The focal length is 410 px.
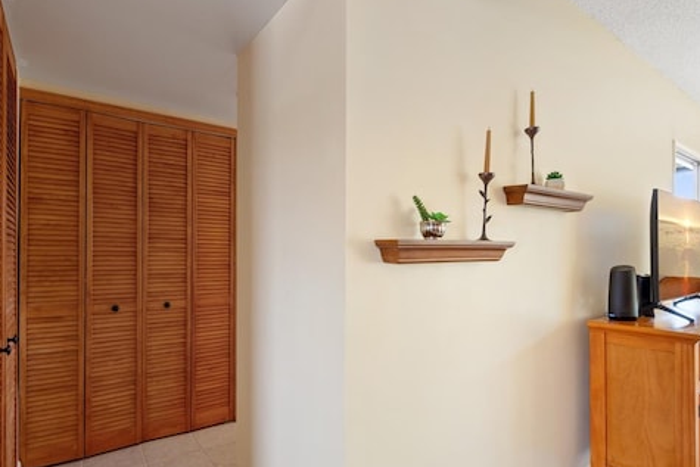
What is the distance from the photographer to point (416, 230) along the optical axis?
1.42 metres

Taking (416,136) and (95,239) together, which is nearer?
(416,136)

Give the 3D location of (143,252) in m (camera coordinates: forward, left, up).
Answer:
(2.48, 1.32, -0.12)

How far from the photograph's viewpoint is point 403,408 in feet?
4.48

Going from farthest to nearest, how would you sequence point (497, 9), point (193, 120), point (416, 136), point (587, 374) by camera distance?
1. point (193, 120)
2. point (587, 374)
3. point (497, 9)
4. point (416, 136)

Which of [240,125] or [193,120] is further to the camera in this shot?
[193,120]

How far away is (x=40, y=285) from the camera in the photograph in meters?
2.15

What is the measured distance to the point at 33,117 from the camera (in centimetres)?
217

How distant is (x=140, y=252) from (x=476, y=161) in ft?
6.68

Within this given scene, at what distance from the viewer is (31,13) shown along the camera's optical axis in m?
1.59

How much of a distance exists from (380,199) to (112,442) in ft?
7.60

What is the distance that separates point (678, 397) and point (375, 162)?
1.67m

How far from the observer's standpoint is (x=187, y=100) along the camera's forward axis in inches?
98.3

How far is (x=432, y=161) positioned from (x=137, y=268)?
1.97 m

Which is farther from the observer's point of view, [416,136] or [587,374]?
[587,374]

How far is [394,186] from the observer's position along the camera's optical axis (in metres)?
1.37

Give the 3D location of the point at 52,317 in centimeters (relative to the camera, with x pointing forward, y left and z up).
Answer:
(218, 172, -48)

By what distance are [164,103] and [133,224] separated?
0.79 metres

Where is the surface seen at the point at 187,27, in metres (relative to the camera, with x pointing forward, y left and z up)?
(1.75, 0.71, 0.89)

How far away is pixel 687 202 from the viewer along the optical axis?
2494 millimetres

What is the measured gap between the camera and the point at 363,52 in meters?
1.31

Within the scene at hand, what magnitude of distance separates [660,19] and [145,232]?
3.18 m

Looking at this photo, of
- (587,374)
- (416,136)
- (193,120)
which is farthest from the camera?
(193,120)
